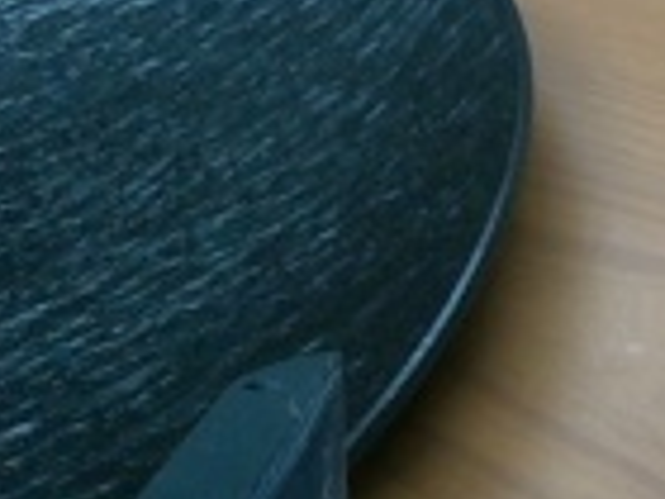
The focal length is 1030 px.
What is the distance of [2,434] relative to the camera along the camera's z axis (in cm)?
19.6

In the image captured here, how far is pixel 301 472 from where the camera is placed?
8.4 centimetres

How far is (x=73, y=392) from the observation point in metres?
0.197

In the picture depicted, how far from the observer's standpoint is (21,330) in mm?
214

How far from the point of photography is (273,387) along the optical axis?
96 mm

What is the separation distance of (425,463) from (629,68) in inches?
3.73

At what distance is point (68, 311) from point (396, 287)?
7.2 cm

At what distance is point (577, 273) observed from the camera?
176 mm

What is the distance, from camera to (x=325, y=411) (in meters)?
0.092

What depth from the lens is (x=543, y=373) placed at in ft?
0.539

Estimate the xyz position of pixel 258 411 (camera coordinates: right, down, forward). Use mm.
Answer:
(-6, 14, 91)

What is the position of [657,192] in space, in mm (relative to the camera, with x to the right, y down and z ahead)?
(58, -11, 181)

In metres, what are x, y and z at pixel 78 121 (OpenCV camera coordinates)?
(-0.056, -0.028, 0.254)

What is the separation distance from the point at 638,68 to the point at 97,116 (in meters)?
0.123

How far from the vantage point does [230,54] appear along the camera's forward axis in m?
0.244

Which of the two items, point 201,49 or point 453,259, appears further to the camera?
point 201,49

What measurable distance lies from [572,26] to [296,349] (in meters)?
0.098

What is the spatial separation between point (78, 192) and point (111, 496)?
0.082m

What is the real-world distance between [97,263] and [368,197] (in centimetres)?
5.9
